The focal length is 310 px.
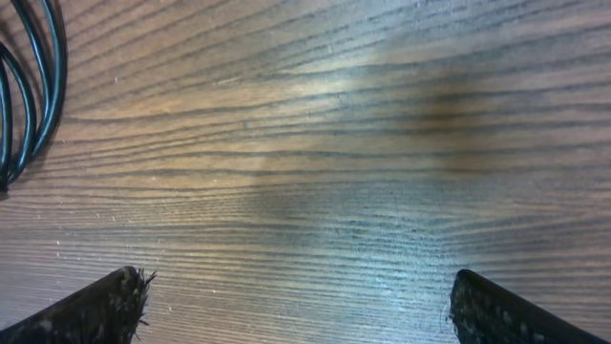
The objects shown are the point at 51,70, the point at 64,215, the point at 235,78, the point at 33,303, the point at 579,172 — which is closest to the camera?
the point at 579,172

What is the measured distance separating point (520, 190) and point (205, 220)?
15.2 centimetres

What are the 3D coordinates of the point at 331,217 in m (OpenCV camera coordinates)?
(0.014, 0.023, 0.150)

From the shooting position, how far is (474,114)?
11.9 cm

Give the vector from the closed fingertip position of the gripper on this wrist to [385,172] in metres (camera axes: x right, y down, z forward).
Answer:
(0.036, -0.034, 0.041)

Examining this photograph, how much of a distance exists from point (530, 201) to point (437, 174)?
0.036m

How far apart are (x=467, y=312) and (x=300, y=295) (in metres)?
0.099

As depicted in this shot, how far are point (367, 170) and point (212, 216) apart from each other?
89mm

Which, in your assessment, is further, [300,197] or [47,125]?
[47,125]

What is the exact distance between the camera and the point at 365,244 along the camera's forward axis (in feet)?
0.488

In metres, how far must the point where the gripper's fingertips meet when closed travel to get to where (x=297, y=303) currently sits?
0.086

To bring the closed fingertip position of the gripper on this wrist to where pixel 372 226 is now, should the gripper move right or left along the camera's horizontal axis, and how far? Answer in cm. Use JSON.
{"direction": "right", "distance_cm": 3.3}

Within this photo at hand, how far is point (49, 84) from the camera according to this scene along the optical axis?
0.581 ft

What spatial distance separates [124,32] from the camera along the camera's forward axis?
0.155 m

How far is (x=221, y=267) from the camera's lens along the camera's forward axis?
18.1cm

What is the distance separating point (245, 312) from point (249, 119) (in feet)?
0.381

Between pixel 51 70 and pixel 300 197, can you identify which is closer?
pixel 300 197

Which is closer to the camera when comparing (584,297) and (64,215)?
(584,297)

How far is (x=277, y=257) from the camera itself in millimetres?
167

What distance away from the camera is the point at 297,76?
0.136 metres

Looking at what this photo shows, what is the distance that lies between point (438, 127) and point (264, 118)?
0.076 meters

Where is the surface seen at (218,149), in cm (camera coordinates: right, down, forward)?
(-4.3, -1.1, 15.9)

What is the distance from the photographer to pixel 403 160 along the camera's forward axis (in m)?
0.132

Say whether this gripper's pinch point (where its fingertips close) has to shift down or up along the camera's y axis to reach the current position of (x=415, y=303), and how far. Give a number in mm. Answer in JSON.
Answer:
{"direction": "down", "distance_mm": 30}

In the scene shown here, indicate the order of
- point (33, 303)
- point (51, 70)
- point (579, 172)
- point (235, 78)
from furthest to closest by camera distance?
point (33, 303) → point (51, 70) → point (235, 78) → point (579, 172)

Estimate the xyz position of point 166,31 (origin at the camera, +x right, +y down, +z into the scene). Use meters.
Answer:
(-0.066, -0.067, 0.148)

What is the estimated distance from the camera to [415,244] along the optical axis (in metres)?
0.141
